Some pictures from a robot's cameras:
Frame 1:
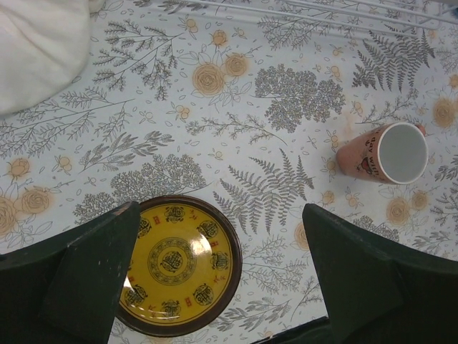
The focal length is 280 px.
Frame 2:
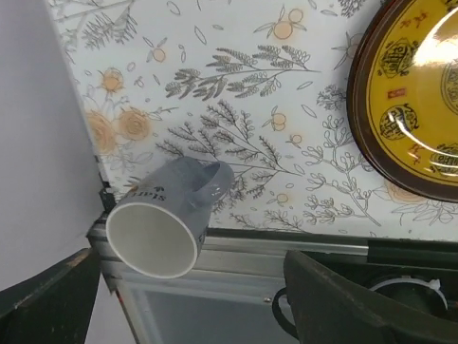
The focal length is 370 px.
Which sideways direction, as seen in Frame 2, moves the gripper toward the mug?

left

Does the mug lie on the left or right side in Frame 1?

right

